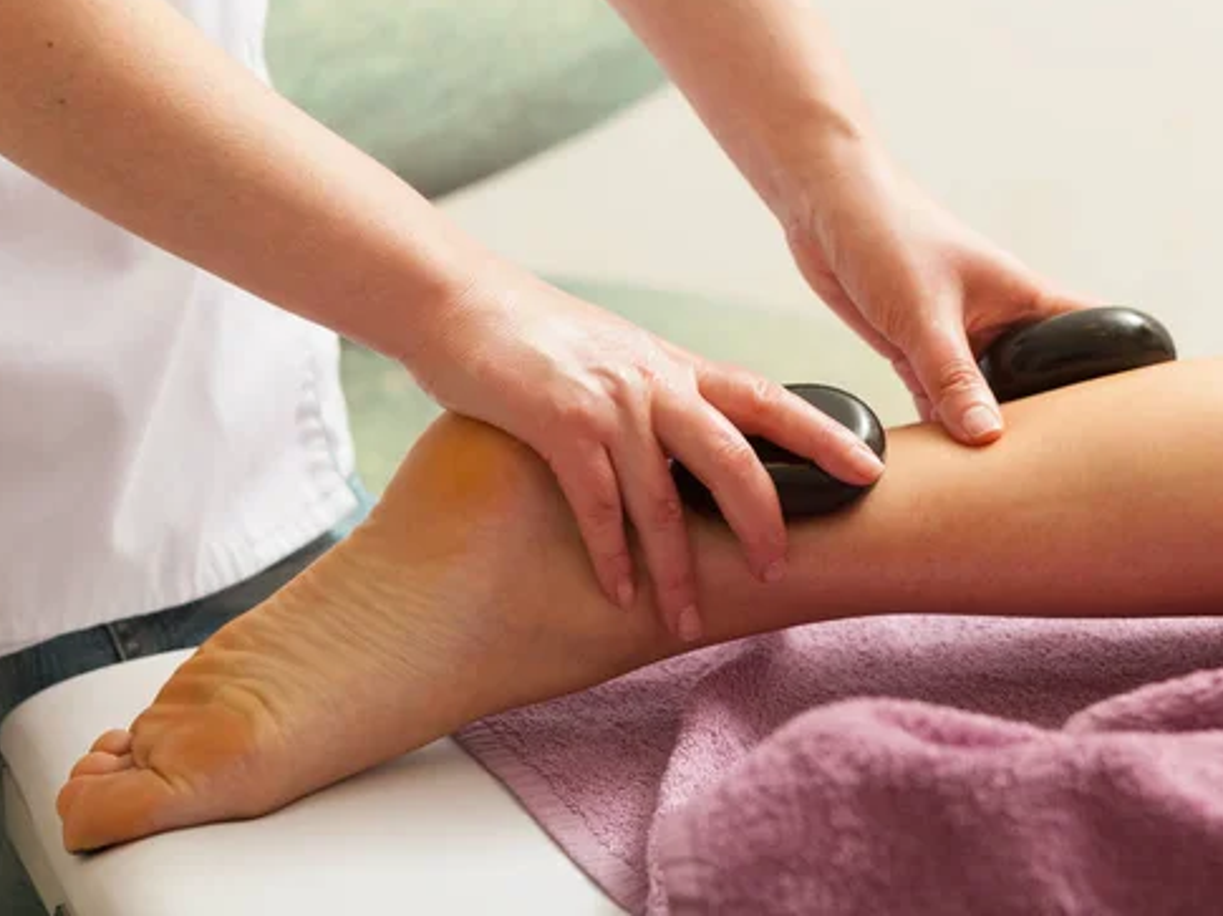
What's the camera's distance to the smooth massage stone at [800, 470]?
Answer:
896 millimeters
